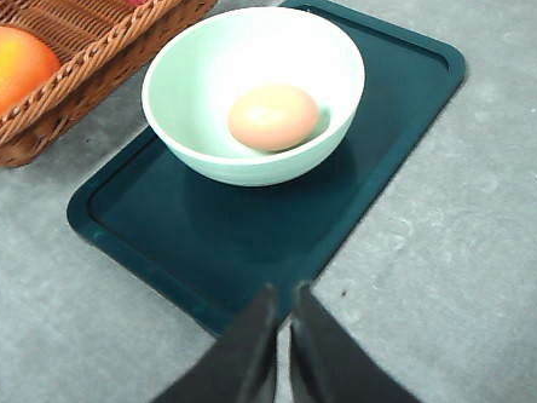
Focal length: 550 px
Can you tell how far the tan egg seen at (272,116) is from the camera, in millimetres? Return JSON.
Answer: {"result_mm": 329}
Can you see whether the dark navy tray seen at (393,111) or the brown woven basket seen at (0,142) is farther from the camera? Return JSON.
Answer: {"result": "dark navy tray"}
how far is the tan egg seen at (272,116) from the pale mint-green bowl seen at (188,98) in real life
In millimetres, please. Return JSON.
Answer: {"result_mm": 64}
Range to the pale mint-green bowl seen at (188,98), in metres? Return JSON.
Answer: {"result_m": 0.357}
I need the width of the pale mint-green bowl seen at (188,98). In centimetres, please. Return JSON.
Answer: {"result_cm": 12.7}
